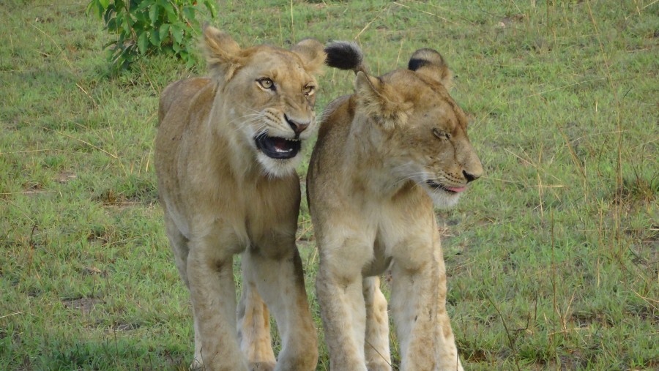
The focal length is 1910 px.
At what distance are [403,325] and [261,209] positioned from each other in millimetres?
828

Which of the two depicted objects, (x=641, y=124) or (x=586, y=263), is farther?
(x=641, y=124)

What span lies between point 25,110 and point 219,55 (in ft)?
27.7

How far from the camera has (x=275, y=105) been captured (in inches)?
291

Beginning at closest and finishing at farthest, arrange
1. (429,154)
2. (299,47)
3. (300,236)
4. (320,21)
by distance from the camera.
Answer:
1. (429,154)
2. (299,47)
3. (300,236)
4. (320,21)

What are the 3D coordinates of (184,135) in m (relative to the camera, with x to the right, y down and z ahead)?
(-0.68, -0.23, 8.87)

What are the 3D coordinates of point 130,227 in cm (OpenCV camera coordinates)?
(-125, 26, 1201)

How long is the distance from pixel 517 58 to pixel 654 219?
550 centimetres

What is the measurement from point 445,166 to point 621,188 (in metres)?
4.20

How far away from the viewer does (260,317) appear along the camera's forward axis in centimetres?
930

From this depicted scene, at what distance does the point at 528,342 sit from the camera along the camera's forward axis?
8531mm

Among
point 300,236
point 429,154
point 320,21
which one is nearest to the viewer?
point 429,154

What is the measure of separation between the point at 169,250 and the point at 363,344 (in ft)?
12.8

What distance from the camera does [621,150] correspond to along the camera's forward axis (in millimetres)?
12094

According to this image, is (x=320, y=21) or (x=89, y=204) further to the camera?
(x=320, y=21)

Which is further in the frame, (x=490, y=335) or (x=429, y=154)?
(x=490, y=335)

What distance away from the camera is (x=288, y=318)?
837 centimetres

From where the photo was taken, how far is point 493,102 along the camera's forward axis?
14.3 meters

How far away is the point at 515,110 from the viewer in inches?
555

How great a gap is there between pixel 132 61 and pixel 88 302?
6.43 meters

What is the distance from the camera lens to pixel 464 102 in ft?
47.2

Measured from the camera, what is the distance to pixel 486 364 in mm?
8297

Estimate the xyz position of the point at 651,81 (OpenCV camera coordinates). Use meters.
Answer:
(2.39, -0.77, 14.17)
